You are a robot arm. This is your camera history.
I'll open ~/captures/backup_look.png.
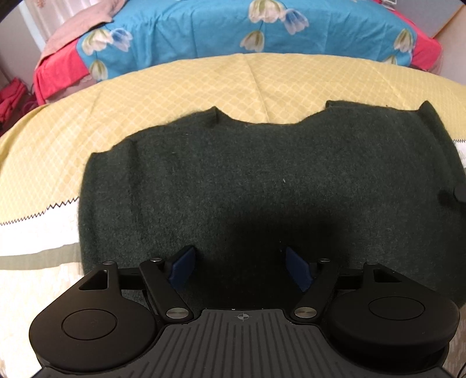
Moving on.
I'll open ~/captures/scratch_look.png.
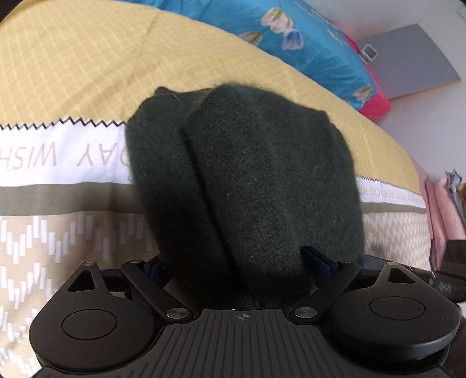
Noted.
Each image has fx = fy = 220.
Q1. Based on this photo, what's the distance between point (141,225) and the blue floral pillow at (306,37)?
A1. 0.831 m

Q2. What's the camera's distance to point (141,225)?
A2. 0.150 m

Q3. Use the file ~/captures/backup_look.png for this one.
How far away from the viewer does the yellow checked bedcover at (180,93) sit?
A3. 0.239 m

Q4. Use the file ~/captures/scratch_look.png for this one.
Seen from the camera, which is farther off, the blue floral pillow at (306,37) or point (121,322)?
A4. the blue floral pillow at (306,37)

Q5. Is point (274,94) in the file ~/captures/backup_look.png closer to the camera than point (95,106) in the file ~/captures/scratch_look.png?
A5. no

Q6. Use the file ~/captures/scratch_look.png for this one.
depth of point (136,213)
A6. 0.150 m

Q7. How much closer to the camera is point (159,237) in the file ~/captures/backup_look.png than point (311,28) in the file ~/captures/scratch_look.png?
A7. 0.474 m

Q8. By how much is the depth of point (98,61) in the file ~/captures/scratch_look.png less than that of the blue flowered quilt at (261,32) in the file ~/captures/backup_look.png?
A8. 0.414 m

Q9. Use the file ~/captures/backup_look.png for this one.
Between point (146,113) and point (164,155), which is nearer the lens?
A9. point (164,155)

